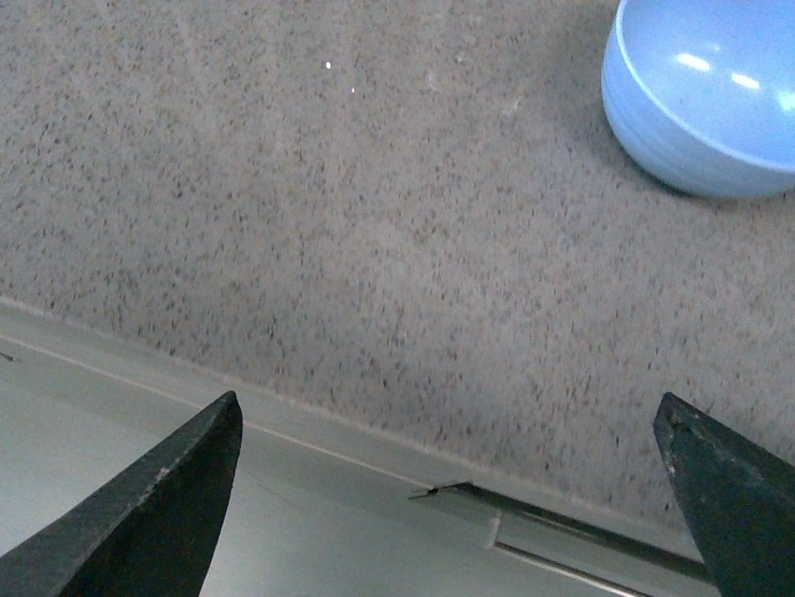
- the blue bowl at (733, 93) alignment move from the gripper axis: right by 194 mm, up by 32 mm
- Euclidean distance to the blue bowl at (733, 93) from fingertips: 311 mm
